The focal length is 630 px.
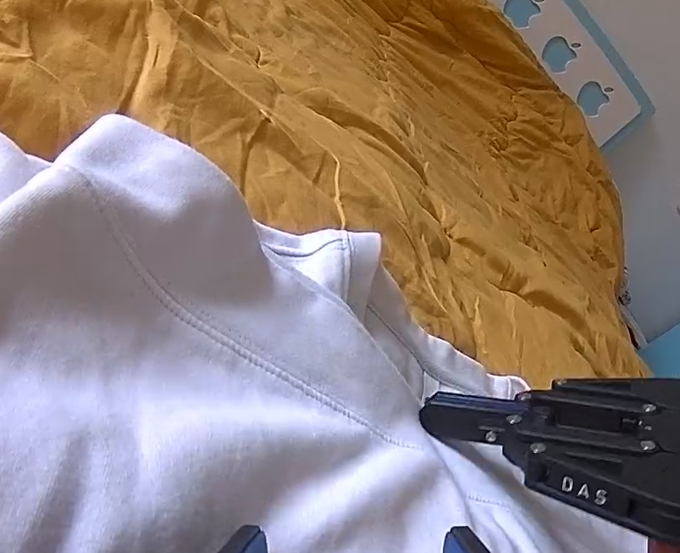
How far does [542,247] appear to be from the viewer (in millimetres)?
1016

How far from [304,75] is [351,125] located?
2.21 inches

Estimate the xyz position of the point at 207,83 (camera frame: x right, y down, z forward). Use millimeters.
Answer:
(-67, -100, 310)

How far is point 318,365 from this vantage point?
0.23 metres

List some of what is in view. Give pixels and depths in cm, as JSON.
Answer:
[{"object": "headboard", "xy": [582, 53], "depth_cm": 168.7}, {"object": "white T-shirt", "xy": [107, 385], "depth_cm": 15.3}]

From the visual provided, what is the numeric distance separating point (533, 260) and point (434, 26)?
0.70 meters

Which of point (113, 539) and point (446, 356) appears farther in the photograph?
point (446, 356)

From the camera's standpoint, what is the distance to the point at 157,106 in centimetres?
27.5

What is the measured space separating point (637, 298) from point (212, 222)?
2299 mm

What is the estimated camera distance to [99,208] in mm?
184

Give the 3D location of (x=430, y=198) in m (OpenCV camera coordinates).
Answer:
(0.081, -0.071, 0.563)

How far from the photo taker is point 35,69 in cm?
22.2

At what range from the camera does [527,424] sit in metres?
0.27

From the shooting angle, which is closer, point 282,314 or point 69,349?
point 69,349

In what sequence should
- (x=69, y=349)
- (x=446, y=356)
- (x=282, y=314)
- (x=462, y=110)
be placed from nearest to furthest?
(x=69, y=349) < (x=282, y=314) < (x=446, y=356) < (x=462, y=110)

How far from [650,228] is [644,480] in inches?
81.70

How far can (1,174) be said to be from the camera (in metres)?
0.17

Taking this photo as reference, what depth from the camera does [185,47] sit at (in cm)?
30.6
